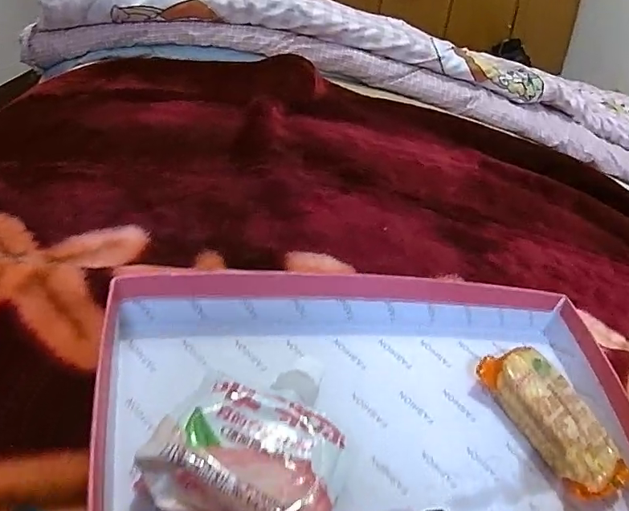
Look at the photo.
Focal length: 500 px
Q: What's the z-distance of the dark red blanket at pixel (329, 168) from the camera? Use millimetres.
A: 483
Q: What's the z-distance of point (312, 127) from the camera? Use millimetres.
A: 581
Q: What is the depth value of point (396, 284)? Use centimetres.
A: 27.0
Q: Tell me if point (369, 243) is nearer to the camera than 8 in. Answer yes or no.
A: No
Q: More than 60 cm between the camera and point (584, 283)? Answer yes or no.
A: No
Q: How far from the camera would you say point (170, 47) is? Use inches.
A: 35.4
